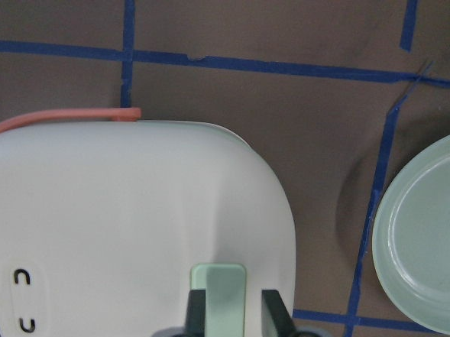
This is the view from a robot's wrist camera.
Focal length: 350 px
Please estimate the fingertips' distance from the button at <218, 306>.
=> 0.8 centimeters
